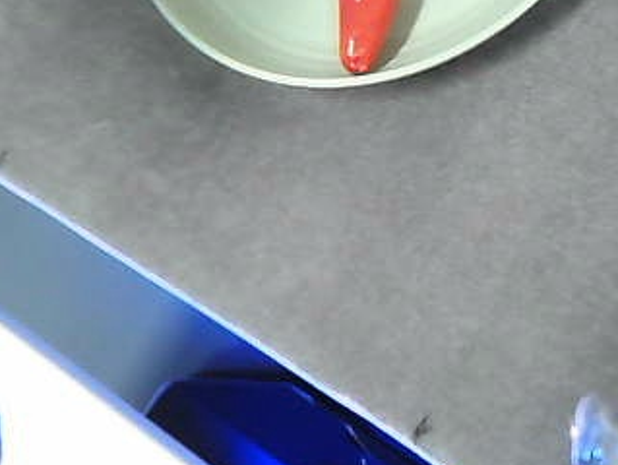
Based on this photo, what's the distance between the surface at x=59, y=146 and the surface at x=332, y=305? Use centimetres. Round it. Answer in a sentence. The estimated distance from the surface at x=332, y=305 to the surface at x=59, y=146 is 14 centimetres.
Camera-to-surface at x=332, y=305 range? Use centimetres. Round it. Answer in a sentence. The distance between the lens and the surface at x=332, y=305 is 33 centimetres.
Guess how far the surface at x=124, y=208 is from the lens. Use centimetres. Round it. Answer in a sentence. From the viewpoint of this photo, the surface at x=124, y=208 is 36 centimetres away.
What's the depth to the surface at x=330, y=179? Use centimetres. Round it. Answer in a sentence. Measured from the camera, the surface at x=330, y=179 is 34 centimetres away.
Okay, the surface at x=159, y=33 versus the surface at x=427, y=438: which one's closer to the camera? Answer in a sentence. Comparing the surface at x=159, y=33 with the surface at x=427, y=438, the nearer to the camera is the surface at x=427, y=438.
what is distance of the surface at x=59, y=146 to the camera
Use centimetres. Round it. Answer in a sentence. The distance from the camera to the surface at x=59, y=146 is 38 centimetres.
Work out how far the surface at x=309, y=30 is from the camera's viewpoint. Use centimetres. Round it. Answer in a sentence. In camera coordinates, the surface at x=309, y=30 has a depth of 35 centimetres.
The surface at x=159, y=33 to the surface at x=309, y=30, how far? Use centimetres. Round it. Reply in plain English. Straight-line distance, the surface at x=159, y=33 to the surface at x=309, y=30: 7 centimetres.
